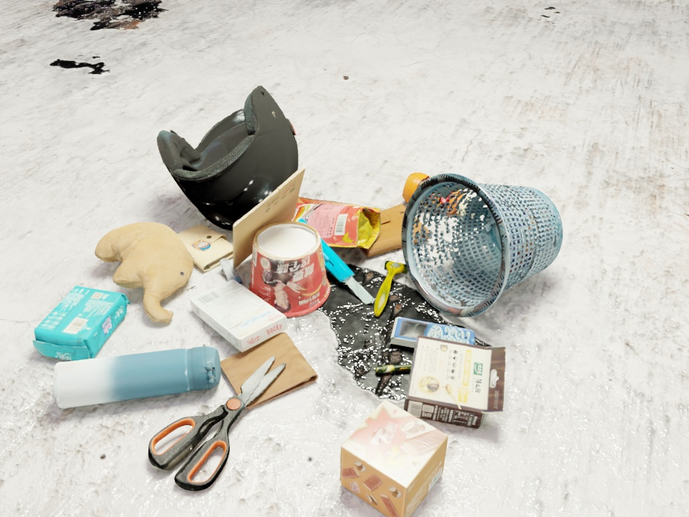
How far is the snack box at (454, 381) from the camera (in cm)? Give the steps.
Opposite edges: (409, 378), (504, 391)
Actual size parallel to the image plane: about 13.2 cm
Size in the image = sqrt((504 - 409)^2 + (391 - 378)^2) = 96 px
Focal length: about 660 px
Depth = focal length * actual size / size in the image = 660 * 13.2 / 96 = 90.8 cm
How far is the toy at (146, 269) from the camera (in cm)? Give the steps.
Opposite edges: (98, 242), (172, 318)
Actual size parallel to the image plane: about 17.8 cm
Size in the image = sqrt((172 - 98)^2 + (318 - 242)^2) = 106 px
Depth = focal length * actual size / size in the image = 660 * 17.8 / 106 = 110.8 cm
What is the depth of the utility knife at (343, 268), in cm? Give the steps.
Opposite edges: (321, 245), (373, 302)
Actual size parallel to the image plane: about 13.2 cm
Size in the image = sqrt((373 - 321)^2 + (302 - 245)^2) = 77 px
Depth = focal length * actual size / size in the image = 660 * 13.2 / 77 = 113.1 cm
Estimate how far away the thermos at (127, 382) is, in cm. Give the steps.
Opposite edges: (53, 386), (220, 367)
Actual size parallel to the image plane: about 23.3 cm
Size in the image = sqrt((220 - 53)^2 + (386 - 367)^2) = 168 px
Depth = focal length * actual size / size in the image = 660 * 23.3 / 168 = 91.5 cm
